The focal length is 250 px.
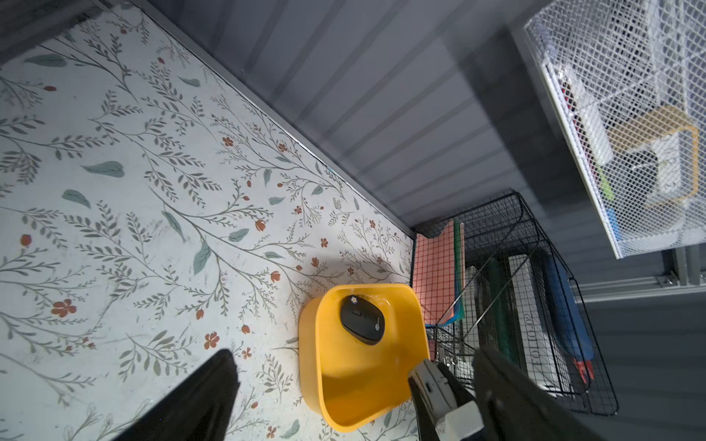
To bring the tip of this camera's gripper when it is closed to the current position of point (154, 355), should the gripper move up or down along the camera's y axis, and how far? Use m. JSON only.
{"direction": "down", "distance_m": 0.077}

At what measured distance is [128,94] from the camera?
0.301 m

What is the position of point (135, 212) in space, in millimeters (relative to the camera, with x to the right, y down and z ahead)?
(-240, -8, 273)

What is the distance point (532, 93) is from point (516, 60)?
0.058 m

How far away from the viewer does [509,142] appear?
1.431ft

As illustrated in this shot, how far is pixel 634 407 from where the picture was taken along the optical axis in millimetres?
572

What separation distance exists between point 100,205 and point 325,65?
13.40 inches

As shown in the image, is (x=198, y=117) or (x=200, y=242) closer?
(x=200, y=242)

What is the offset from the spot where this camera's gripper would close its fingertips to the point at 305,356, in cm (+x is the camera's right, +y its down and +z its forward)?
(-6.2, 11.7, 22.8)

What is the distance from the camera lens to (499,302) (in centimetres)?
61.7

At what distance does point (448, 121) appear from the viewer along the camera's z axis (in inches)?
16.85

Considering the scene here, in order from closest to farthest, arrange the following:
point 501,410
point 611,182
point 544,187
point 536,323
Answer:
point 501,410
point 611,182
point 544,187
point 536,323

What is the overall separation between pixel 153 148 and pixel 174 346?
0.720 feet

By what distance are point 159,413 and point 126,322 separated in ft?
0.826

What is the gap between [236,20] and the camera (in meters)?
0.373

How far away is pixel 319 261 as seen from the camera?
42.3cm

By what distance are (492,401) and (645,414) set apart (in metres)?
0.856

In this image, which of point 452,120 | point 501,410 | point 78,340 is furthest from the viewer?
point 452,120

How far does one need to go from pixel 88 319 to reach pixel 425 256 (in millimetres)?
554

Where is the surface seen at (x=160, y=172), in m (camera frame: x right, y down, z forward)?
(-0.233, -0.055, 0.300)

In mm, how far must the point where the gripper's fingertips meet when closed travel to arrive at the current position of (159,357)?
264

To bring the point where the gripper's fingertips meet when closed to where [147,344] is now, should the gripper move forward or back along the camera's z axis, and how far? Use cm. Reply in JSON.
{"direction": "forward", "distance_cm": 15.3}

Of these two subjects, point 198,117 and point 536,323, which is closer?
point 198,117

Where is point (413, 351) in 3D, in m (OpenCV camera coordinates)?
(0.113, 0.229, 0.460)

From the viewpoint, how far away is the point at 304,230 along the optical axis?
0.419 m

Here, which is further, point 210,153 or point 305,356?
point 210,153

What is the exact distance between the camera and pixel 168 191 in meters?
0.300
